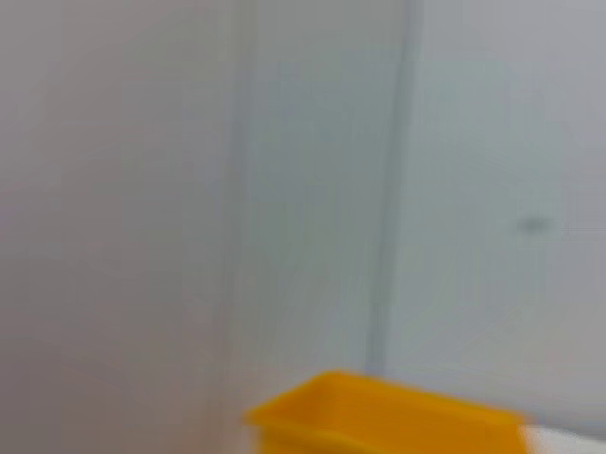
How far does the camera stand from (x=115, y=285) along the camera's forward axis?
0.41 metres

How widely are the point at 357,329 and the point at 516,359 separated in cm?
22.3

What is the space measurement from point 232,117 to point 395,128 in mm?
377

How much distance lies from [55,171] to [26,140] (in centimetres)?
2.6

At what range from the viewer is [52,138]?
34.7 cm

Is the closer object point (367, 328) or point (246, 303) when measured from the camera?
point (246, 303)

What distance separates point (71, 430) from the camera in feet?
1.28

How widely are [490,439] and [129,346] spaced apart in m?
0.31

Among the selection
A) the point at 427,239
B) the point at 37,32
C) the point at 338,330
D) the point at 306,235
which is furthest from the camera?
the point at 427,239

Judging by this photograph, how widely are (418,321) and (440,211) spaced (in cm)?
16.5

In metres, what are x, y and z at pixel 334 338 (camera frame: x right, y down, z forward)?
(0.048, 0.137, 0.725)

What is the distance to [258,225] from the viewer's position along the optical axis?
546 millimetres

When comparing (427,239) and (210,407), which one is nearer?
(210,407)

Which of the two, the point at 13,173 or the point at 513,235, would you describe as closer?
the point at 13,173

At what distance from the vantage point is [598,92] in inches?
28.76

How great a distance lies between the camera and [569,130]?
2.458 ft

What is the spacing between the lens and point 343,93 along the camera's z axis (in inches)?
25.95

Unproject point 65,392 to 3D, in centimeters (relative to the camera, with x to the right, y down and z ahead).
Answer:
(-15.2, 10.7, 38.2)

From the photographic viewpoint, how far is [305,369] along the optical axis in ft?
2.19

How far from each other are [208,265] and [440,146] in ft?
1.50

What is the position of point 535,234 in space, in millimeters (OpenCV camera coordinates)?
(319, 6, 777)

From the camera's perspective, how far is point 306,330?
2.153 ft

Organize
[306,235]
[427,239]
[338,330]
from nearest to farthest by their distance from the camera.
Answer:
1. [306,235]
2. [338,330]
3. [427,239]
